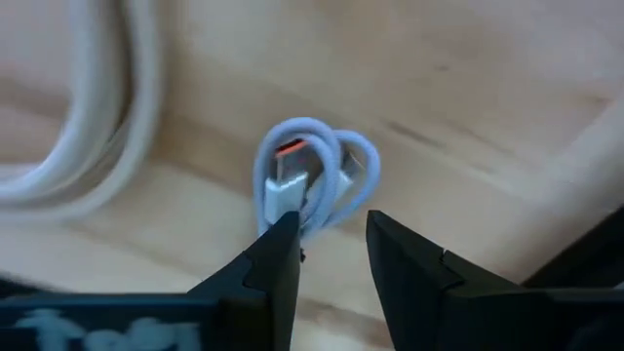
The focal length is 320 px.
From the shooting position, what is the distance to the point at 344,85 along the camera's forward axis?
96mm

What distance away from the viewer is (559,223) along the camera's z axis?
0.122 m

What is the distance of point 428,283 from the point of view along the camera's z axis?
70 mm

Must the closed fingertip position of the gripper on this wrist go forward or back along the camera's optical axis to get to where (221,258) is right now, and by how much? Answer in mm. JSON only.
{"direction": "forward", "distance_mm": 32}

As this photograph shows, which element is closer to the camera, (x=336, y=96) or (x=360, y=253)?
(x=336, y=96)

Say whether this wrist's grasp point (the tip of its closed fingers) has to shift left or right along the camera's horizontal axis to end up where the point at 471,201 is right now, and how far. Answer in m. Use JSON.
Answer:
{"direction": "right", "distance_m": 0.050}

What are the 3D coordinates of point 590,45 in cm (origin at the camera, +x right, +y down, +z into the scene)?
(7.7, -3.5, 8.7)

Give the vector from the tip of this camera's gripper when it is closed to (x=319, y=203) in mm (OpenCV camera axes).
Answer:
(-7, -8, 3)

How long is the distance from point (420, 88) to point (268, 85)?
46 millimetres

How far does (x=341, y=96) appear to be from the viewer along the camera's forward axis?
0.098 metres

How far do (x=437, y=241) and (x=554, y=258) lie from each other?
51mm

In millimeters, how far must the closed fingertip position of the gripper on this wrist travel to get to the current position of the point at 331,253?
32

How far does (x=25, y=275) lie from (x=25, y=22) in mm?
129

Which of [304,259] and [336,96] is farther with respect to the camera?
[304,259]

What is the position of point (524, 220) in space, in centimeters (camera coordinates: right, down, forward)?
(8.3, 1.8, 12.2)

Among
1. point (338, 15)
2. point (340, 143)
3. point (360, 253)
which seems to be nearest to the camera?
point (338, 15)

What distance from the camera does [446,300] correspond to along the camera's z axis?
63mm

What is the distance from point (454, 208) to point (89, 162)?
13.2 cm

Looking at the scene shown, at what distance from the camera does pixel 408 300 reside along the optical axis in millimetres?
81

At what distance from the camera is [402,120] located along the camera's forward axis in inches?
4.00

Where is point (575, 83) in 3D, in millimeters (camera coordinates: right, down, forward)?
(78, -27, 92)

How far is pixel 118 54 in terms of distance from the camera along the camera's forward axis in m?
0.094

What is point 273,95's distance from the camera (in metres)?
0.099

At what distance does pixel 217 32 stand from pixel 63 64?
5.0 cm

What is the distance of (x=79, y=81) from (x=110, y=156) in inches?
1.05

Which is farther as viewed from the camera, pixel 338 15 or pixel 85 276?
pixel 85 276

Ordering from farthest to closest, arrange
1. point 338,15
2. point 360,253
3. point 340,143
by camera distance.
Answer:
point 360,253 → point 340,143 → point 338,15
